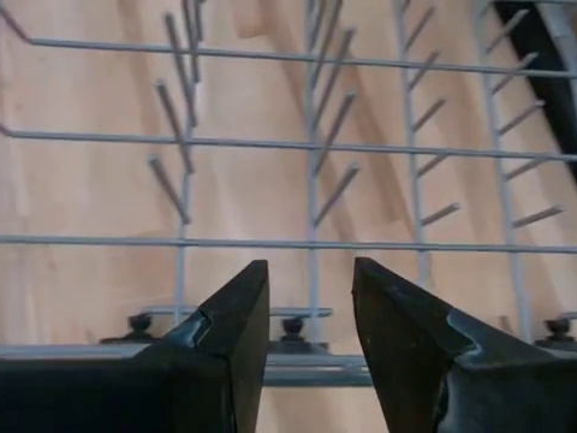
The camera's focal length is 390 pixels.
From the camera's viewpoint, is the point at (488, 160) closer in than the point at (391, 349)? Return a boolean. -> false
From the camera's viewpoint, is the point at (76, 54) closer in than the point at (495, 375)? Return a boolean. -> false
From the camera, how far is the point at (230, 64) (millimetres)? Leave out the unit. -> 308
